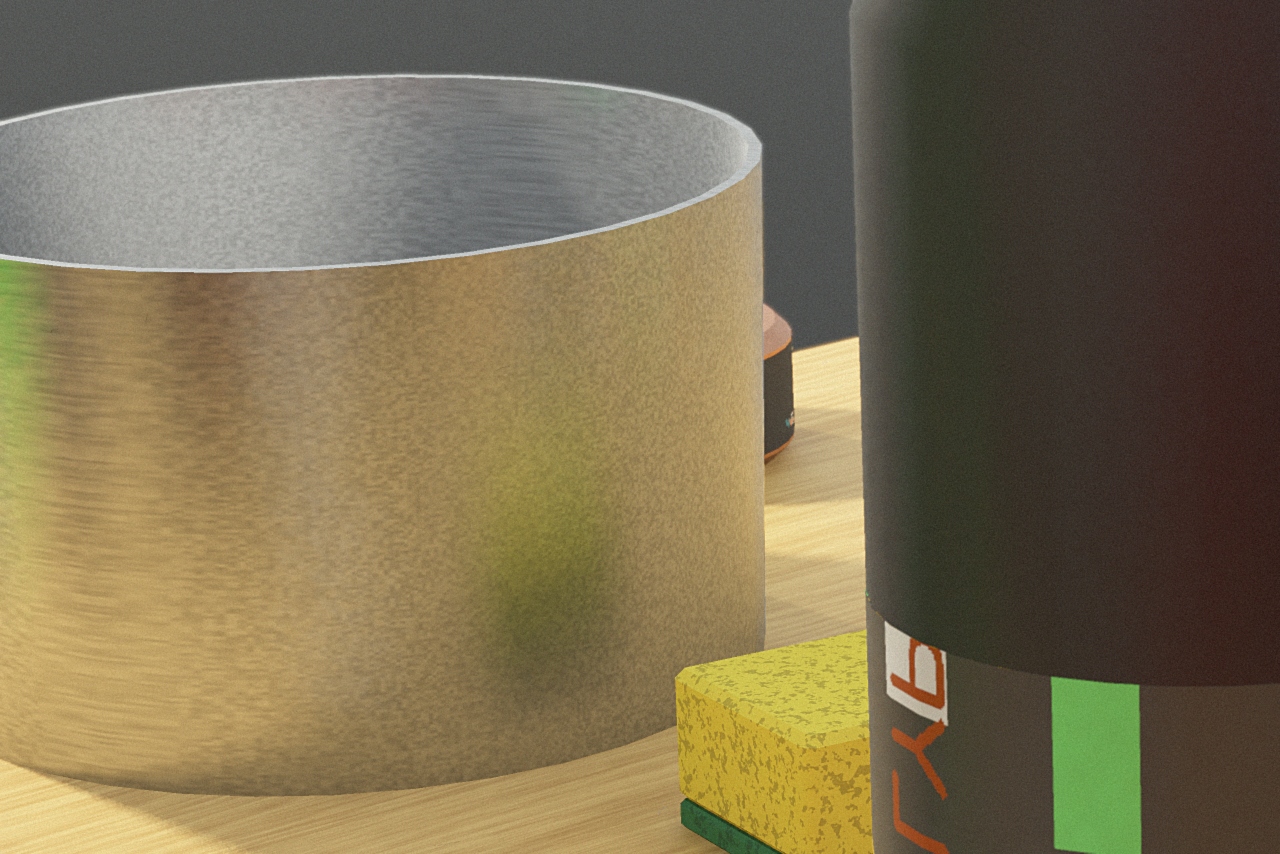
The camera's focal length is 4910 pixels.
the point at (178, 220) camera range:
46.9 inches
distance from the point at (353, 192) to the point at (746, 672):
9.7 inches
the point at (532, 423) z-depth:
40.4 inches
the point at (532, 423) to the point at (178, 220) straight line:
7.7 inches
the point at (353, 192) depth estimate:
47.2 inches
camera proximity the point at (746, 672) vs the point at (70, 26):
The point at (746, 672)
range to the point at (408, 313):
39.8 inches
